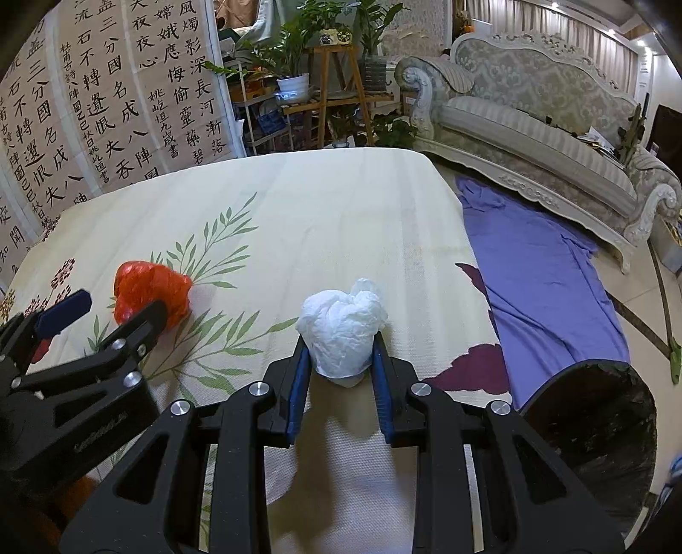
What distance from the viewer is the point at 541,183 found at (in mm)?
1043

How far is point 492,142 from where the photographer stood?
110.2 cm

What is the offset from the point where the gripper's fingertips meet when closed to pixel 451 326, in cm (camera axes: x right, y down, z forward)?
(5.7, -0.9, 0.1)

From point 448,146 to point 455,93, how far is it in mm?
365

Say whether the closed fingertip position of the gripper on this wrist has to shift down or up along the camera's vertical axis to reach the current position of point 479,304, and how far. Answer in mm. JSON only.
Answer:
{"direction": "up", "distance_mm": 20}

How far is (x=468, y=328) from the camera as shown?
5.04 inches

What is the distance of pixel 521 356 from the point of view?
28.15 inches

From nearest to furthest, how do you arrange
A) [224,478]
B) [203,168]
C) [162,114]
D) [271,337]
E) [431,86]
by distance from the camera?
1. [224,478]
2. [271,337]
3. [203,168]
4. [162,114]
5. [431,86]

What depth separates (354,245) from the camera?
175 millimetres

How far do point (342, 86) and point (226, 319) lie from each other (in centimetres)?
136.2

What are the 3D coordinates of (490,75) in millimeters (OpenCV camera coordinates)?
(1059, -1417, 1231)

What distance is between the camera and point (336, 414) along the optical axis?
0.107 metres

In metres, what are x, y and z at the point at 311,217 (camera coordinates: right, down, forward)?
(-0.023, -0.045, 0.200)

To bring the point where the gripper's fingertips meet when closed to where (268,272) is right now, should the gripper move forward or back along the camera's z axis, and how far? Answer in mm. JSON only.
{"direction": "forward", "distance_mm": 37}

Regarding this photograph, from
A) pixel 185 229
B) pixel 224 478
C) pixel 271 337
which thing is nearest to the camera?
pixel 224 478

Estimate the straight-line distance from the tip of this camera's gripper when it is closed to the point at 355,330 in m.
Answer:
0.033

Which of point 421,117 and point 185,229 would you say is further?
point 421,117

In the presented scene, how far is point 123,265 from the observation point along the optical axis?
120 millimetres

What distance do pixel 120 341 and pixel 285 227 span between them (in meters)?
0.142

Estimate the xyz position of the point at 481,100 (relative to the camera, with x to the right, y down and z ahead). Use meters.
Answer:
(0.800, -1.004, 1.106)

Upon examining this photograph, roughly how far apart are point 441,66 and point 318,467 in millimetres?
1765

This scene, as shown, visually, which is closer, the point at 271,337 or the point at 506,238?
the point at 271,337

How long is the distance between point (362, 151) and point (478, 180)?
141.3 centimetres

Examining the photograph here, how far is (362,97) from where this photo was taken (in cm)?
103.9

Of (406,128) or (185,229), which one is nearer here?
(185,229)

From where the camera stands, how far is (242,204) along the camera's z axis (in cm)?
22.5

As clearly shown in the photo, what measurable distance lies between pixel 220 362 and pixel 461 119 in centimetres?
152.7
